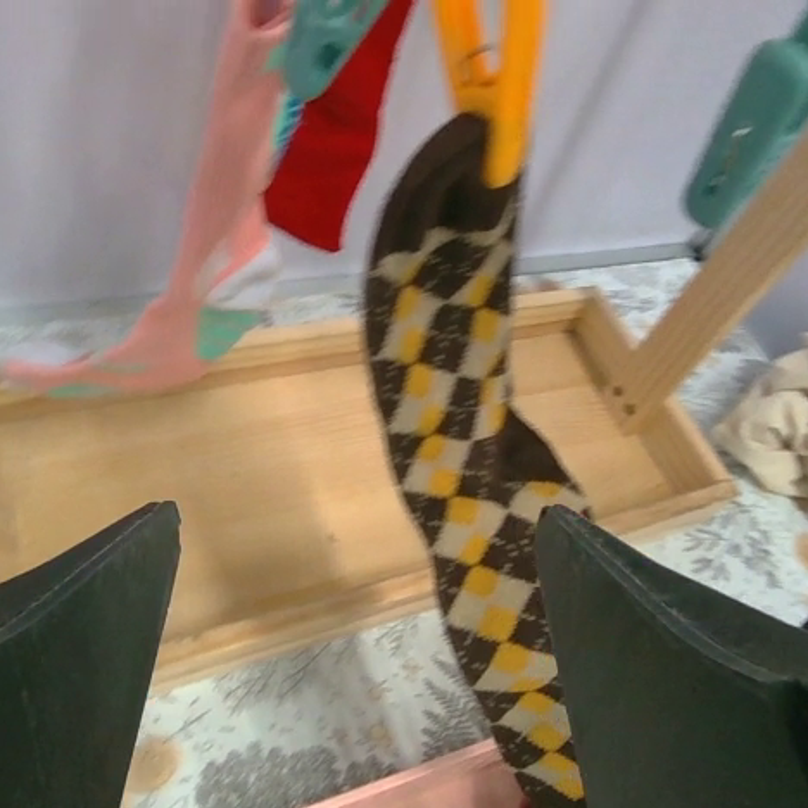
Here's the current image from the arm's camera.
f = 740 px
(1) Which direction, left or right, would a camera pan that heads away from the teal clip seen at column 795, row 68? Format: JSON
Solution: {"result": "left"}
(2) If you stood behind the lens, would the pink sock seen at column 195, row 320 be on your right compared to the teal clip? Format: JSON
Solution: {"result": "no"}
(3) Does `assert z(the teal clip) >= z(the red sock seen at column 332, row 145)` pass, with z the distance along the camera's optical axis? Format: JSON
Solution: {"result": "no"}
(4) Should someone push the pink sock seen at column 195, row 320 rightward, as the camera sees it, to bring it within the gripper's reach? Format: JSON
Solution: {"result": "yes"}
